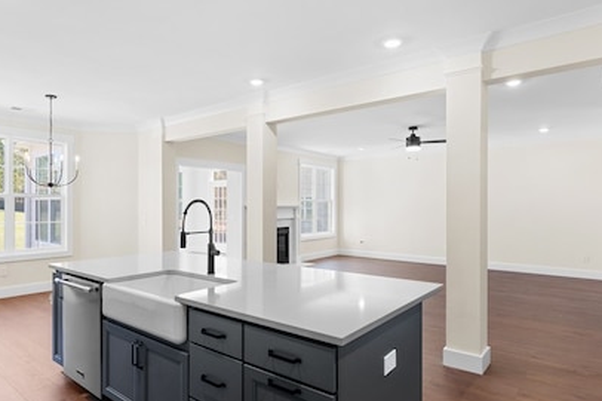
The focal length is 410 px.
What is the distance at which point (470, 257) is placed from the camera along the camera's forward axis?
3.41 metres

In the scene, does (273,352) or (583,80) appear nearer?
(273,352)

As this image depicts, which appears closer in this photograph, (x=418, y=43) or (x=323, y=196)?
(x=418, y=43)

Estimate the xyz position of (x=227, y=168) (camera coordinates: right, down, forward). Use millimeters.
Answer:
(-1407, -596, 7646)

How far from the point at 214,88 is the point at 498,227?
6.68 m

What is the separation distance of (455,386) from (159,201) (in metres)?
4.69

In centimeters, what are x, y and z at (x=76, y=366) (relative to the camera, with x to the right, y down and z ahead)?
(-163, 120, 283)

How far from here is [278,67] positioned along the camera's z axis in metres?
3.95

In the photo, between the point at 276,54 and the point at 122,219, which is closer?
the point at 276,54

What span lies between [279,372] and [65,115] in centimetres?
550

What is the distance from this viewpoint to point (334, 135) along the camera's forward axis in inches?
301

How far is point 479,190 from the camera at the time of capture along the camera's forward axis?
3411mm

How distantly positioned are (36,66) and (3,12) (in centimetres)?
113

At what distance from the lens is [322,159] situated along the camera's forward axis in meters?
10.3

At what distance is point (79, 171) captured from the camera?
20.5 feet

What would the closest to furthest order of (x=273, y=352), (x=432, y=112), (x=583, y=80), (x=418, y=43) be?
(x=273, y=352)
(x=418, y=43)
(x=583, y=80)
(x=432, y=112)

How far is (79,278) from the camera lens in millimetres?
2799

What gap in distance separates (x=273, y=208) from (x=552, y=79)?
3.23m

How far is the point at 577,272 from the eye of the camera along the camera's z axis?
793cm

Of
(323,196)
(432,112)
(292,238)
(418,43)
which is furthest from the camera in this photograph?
(323,196)

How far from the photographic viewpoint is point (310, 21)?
3.00 m

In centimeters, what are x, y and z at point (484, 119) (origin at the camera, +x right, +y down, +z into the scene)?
(145, -65, 347)

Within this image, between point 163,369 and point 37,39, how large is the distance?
2.73 meters
